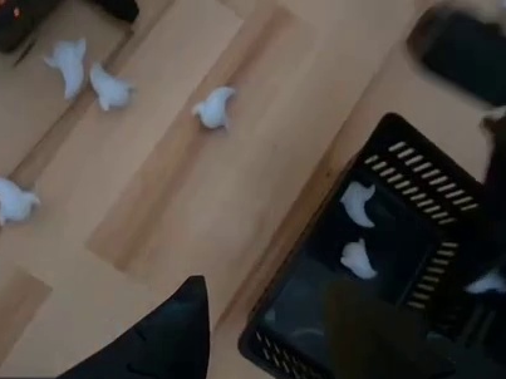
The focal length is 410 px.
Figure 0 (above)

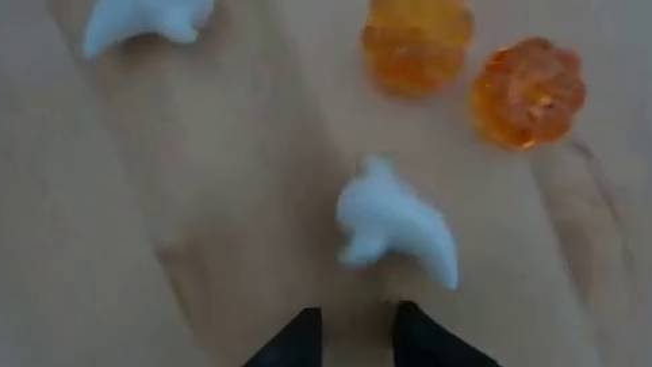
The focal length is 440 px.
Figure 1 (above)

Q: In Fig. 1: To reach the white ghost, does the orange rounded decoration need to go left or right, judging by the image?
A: Left.
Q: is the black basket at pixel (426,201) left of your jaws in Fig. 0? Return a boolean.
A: False
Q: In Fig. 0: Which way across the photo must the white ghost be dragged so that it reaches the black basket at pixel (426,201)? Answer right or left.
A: Right.
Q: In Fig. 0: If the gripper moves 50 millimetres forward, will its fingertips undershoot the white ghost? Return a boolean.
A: True
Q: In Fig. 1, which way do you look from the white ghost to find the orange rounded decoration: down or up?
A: Up.
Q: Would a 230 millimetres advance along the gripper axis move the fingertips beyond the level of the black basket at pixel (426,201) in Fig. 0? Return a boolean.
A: True
